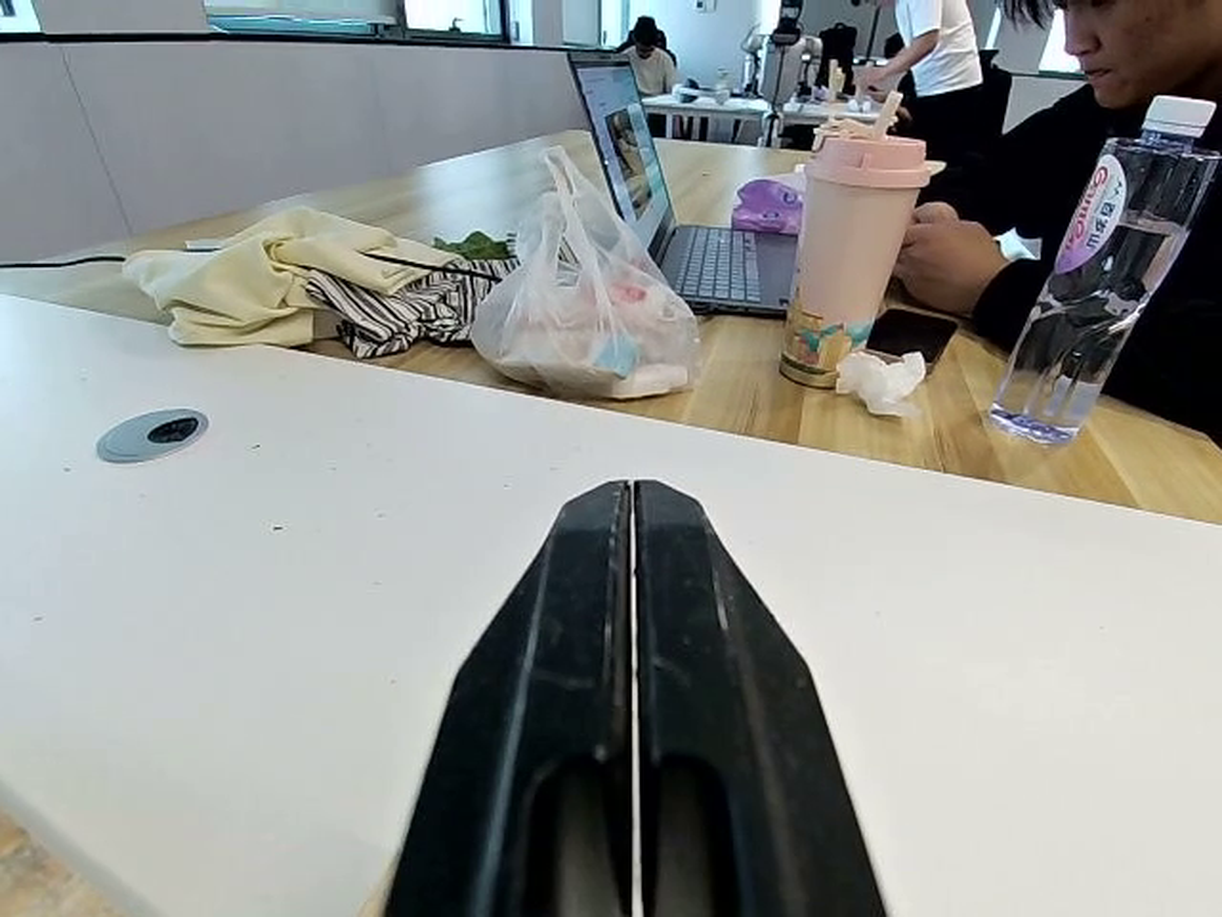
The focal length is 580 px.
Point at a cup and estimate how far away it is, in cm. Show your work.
Position in the image: (850, 239)
Endpoints: (801, 224), (894, 260)
Size in pixels = √((894 − 801)² + (260 − 224)²) = 100 px
Physical size ≈ 7.6 cm
Depth = focal length × physical size ÷ size in pixels = 580 × 7.6 ÷ 100 = 44.1 cm
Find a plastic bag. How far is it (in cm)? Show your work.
Position in the image: (585, 304)
Endpoints: (518, 257), (700, 337)
Size in pixels = √((700 − 518)² + (337 − 257)²) = 199 px
Physical size ≈ 16.8 cm
Depth = focal length × physical size ÷ size in pixels = 580 × 16.8 ÷ 199 = 49.0 cm
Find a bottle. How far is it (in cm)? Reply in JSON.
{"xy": [1100, 268], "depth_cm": 37.1}
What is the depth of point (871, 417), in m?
0.476
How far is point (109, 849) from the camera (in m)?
0.186
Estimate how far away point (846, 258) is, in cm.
43.9
